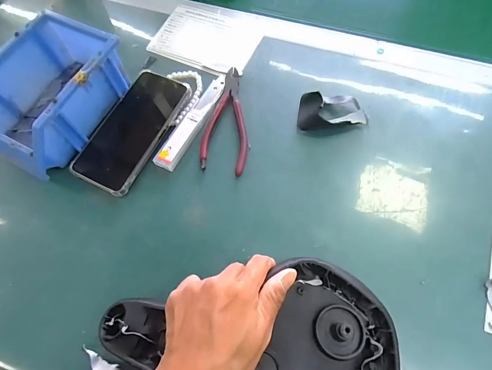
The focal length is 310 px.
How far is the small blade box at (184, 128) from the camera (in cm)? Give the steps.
Opposite edges: (225, 75), (158, 166)
Physical size across the line of sight: about 14.3 cm
Size in the image = sqrt((225 - 158)^2 + (166 - 75)^2) = 113 px
Distance = focal length * physical size / size in the image = 310 * 14.3 / 113 = 39.2 cm
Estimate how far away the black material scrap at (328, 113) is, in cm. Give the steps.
Opposite edges: (296, 124), (366, 116)
Physical size across the line of sight: about 8.8 cm
Size in the image = sqrt((366 - 296)^2 + (124 - 116)^2) = 70 px
Distance = focal length * physical size / size in the image = 310 * 8.8 / 70 = 39.0 cm
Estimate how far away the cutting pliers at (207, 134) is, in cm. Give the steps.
Opposite edges: (231, 67), (239, 176)
Physical size across the line of sight: about 13.9 cm
Size in the image = sqrt((239 - 231)^2 + (176 - 67)^2) = 109 px
Distance = focal length * physical size / size in the image = 310 * 13.9 / 109 = 39.5 cm
